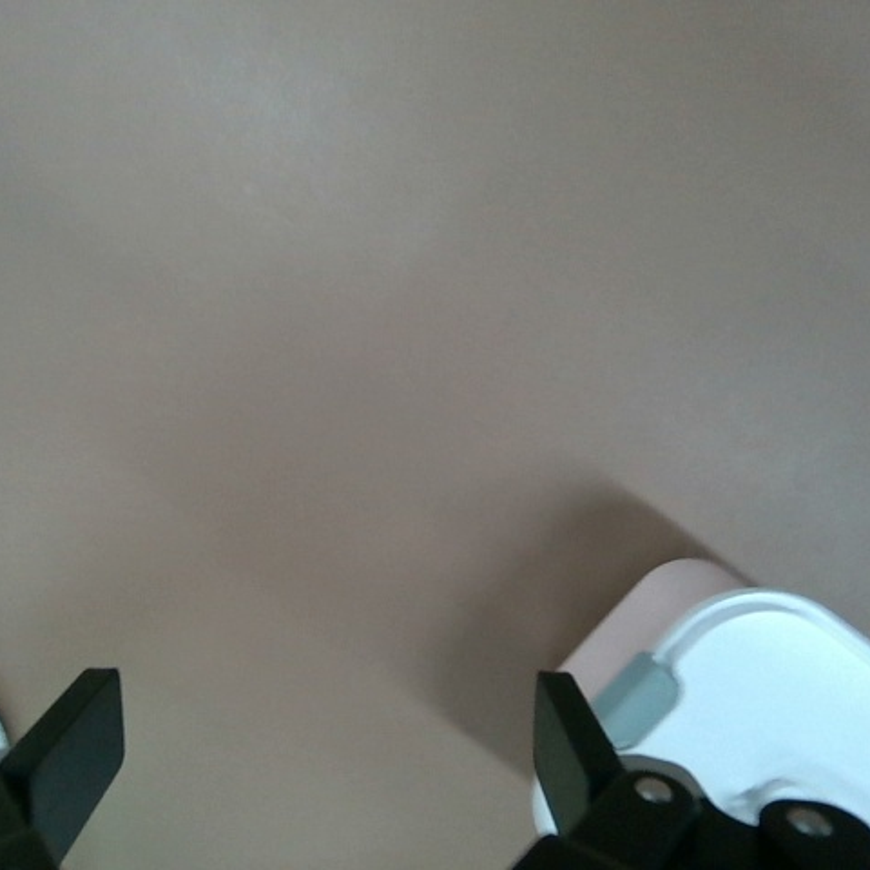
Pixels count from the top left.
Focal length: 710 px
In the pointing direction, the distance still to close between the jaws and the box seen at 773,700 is 26.2 cm.
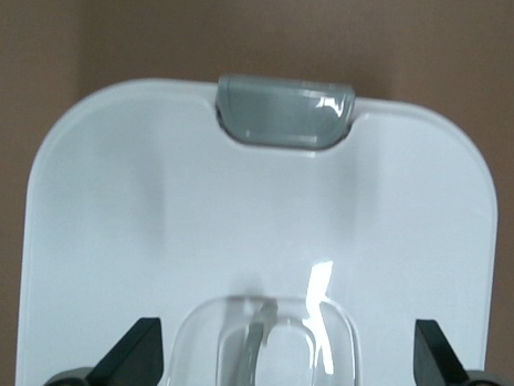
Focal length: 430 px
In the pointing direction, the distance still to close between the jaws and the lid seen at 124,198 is 4.0 cm.
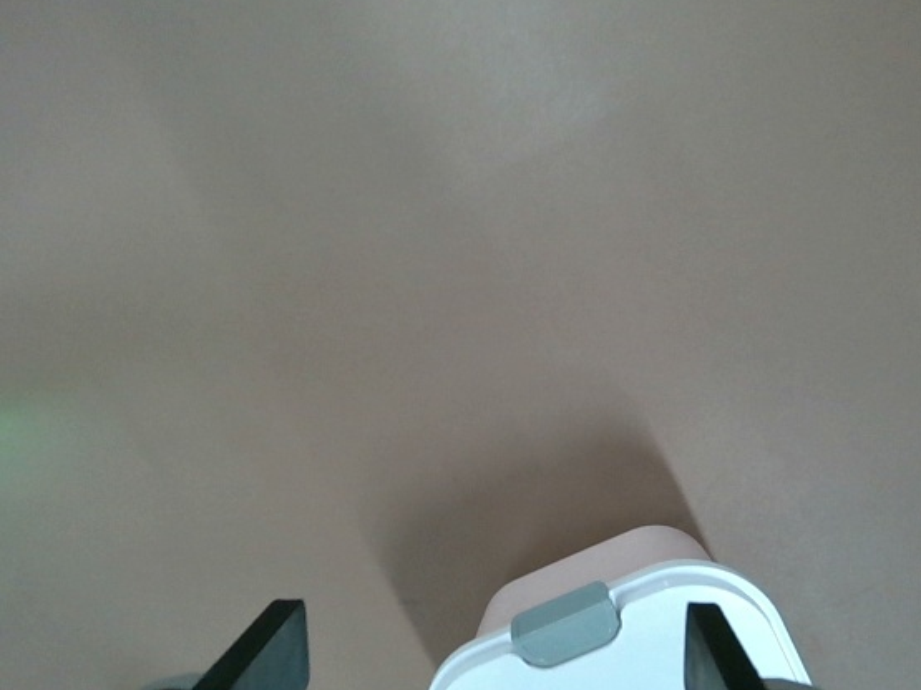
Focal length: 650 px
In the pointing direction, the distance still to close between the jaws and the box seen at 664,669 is 21.6 cm.
